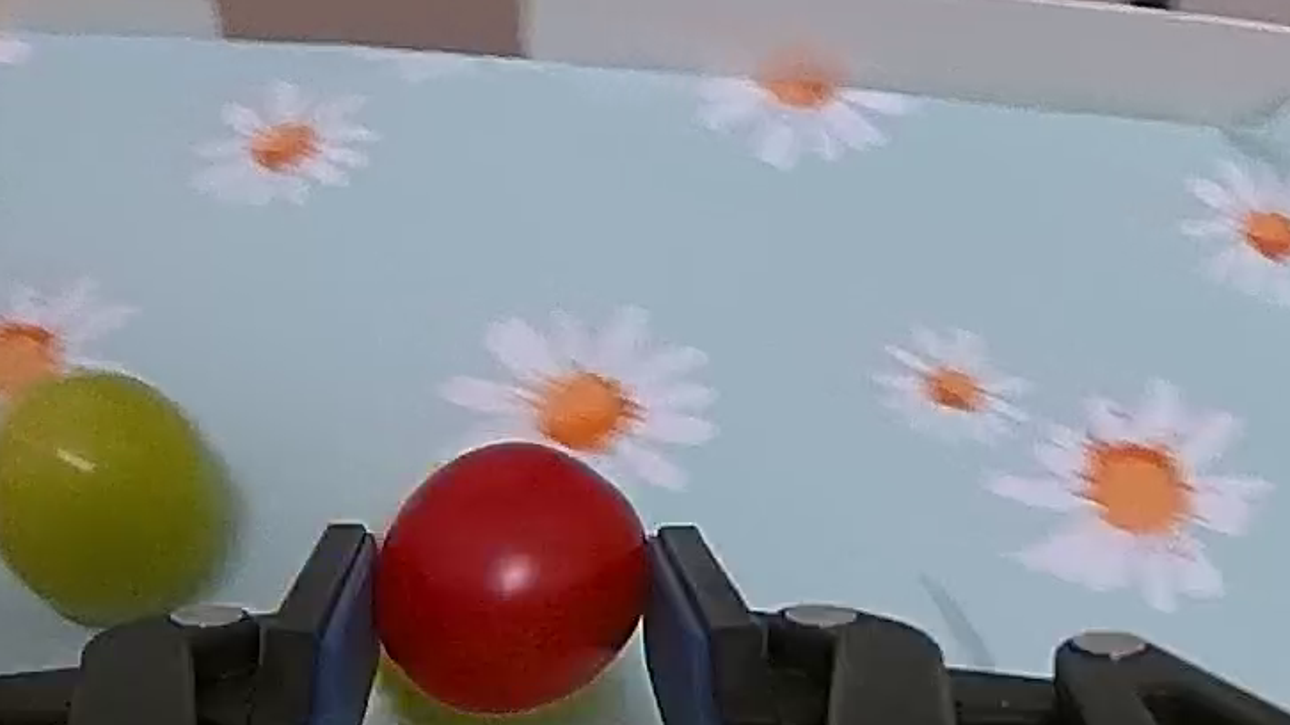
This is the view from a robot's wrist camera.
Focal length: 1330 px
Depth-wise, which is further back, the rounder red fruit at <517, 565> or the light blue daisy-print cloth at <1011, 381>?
light blue daisy-print cloth
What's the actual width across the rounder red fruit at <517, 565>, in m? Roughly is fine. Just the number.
0.03
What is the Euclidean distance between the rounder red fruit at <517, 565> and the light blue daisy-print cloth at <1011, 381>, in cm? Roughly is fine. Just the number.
22
